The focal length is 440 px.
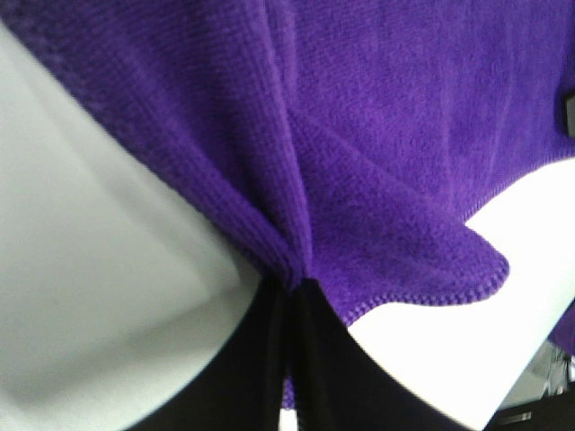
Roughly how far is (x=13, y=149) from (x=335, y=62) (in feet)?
0.248

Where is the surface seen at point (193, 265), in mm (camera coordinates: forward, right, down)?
(101, -21, 16)

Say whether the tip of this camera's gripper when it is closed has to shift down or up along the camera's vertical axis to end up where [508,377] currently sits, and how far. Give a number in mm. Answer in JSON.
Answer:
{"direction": "down", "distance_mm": 78}

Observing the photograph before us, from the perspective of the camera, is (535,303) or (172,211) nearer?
(172,211)

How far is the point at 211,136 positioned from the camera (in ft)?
0.321

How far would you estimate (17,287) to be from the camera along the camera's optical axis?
0.256 feet

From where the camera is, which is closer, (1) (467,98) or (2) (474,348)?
(1) (467,98)

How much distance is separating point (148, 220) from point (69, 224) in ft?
0.049

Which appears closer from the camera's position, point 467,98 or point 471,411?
point 467,98

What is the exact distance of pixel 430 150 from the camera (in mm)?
150

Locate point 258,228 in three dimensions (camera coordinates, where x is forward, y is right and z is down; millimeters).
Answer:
(106, -7, 8)

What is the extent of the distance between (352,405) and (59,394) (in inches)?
2.36

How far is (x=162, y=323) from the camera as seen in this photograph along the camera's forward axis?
100 mm

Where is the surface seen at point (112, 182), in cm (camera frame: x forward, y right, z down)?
(8.5, -3.3, -0.2)

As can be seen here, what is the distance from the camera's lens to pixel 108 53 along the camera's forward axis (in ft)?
0.261

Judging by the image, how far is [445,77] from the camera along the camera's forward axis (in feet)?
0.481

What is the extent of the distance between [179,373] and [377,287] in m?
0.069

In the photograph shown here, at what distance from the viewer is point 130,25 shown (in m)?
0.082

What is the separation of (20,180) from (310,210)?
0.229 ft

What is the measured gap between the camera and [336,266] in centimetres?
13.3

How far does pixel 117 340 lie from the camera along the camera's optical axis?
0.094 m

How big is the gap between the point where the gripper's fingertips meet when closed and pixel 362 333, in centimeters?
4.8

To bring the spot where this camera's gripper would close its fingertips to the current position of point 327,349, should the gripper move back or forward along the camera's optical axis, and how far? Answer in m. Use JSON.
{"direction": "back", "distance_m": 0.038}

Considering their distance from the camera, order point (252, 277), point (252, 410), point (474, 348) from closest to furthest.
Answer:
point (252, 410) → point (252, 277) → point (474, 348)

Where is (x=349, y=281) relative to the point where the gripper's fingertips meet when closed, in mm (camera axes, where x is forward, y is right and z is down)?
(17, 20, -5)

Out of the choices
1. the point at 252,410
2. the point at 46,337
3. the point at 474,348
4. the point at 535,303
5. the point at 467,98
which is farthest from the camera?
the point at 535,303
